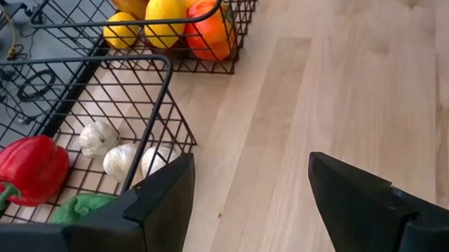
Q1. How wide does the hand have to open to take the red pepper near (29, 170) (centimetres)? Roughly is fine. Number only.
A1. 8

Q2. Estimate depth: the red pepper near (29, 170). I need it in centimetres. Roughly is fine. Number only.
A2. 32

